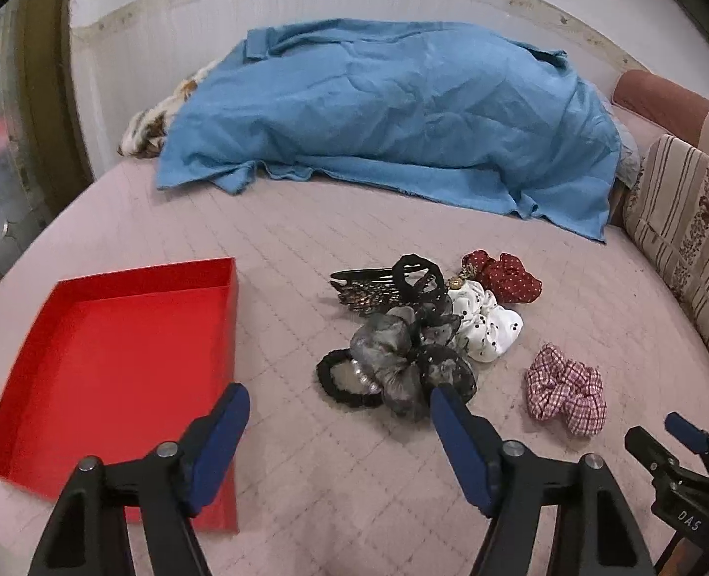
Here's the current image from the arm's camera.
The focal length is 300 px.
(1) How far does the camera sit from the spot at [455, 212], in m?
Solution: 0.467
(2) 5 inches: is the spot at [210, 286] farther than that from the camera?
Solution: yep
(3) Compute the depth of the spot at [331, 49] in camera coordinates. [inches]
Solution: 21.0
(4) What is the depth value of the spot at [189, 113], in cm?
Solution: 47.9
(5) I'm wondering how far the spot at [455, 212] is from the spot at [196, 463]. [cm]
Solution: 48.6
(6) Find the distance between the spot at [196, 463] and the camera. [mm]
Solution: 60
